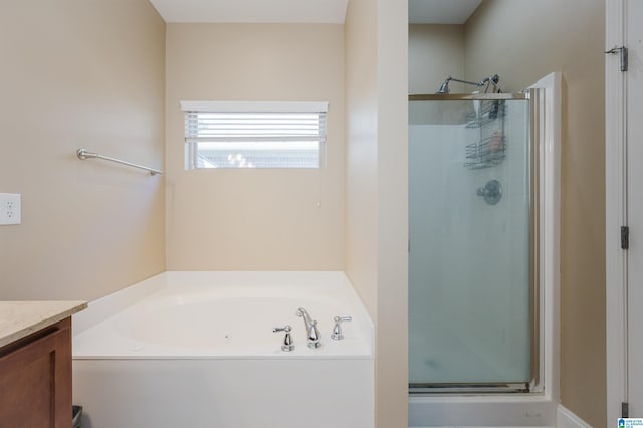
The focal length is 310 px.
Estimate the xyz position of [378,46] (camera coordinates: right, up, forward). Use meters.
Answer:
(0.23, 0.67, 1.26)

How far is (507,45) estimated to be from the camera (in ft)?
6.61

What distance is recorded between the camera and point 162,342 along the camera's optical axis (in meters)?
1.87

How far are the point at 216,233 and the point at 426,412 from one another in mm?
1776

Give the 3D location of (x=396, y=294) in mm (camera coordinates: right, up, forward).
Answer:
(306, -331, 1285)

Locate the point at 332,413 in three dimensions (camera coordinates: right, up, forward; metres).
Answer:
(0.04, -0.84, 1.32)

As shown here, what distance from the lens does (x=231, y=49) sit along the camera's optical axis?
2365mm

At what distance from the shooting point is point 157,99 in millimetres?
2236

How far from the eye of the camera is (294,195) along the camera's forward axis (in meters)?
2.41

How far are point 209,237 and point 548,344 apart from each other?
2229 millimetres

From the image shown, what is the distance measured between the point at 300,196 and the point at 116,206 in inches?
46.9

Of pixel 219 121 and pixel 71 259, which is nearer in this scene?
pixel 71 259

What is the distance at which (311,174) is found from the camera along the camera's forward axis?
241 cm

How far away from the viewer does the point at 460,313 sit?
5.88ft

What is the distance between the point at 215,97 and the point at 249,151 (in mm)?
463

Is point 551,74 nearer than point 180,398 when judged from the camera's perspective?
No

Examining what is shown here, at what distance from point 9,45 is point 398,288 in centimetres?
172

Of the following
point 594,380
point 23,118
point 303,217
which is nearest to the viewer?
point 23,118

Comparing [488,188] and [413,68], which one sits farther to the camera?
[413,68]

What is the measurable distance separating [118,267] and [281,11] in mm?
2003

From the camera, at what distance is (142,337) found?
1729 mm

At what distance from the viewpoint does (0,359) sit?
609mm

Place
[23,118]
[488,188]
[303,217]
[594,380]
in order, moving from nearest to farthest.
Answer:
1. [23,118]
2. [594,380]
3. [488,188]
4. [303,217]
